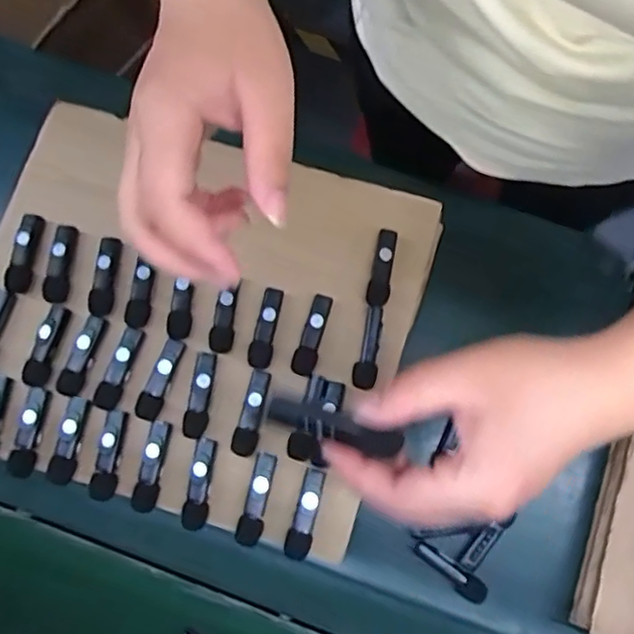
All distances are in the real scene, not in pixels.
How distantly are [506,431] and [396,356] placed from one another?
233 mm

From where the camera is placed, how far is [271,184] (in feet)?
0.849

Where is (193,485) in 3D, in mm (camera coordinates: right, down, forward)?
(-92, 126, 464)

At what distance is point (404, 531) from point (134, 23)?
0.723 meters

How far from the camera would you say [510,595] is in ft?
1.634

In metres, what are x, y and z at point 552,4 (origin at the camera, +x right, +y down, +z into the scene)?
(0.113, -0.150, 0.279)

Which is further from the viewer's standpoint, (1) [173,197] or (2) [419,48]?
(2) [419,48]

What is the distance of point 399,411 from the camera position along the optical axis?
0.871 ft

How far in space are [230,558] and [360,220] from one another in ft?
0.978

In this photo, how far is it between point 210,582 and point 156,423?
6.05 inches

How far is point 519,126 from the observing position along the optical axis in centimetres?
38.8

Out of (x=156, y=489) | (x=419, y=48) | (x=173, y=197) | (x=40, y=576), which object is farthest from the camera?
(x=40, y=576)

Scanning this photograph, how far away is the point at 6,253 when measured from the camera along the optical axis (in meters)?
0.509

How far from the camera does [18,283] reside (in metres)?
0.505

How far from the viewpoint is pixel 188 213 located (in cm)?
24.3

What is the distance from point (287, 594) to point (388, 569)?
0.088 m

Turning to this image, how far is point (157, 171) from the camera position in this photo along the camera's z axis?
0.241 metres

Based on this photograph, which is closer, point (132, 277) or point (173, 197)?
point (173, 197)

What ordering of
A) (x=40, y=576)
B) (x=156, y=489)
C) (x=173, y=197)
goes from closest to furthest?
(x=173, y=197), (x=156, y=489), (x=40, y=576)

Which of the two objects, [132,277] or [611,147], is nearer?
[611,147]

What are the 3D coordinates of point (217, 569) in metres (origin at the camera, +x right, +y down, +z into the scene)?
(-0.082, 0.209, 0.515)

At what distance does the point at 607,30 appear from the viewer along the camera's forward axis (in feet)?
0.904

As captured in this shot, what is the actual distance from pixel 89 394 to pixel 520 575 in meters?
0.381
